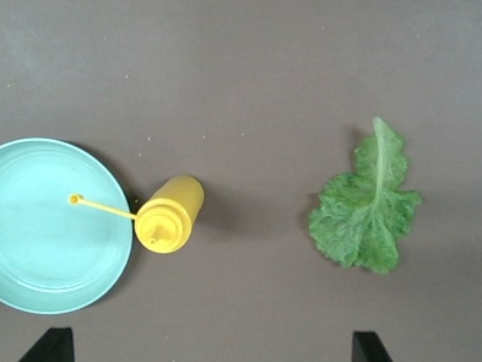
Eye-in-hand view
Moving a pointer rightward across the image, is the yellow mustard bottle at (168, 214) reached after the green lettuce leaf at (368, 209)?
No.
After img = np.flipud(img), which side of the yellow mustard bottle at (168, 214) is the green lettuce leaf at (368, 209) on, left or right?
Right.
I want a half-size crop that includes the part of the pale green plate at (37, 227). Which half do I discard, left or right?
Right.
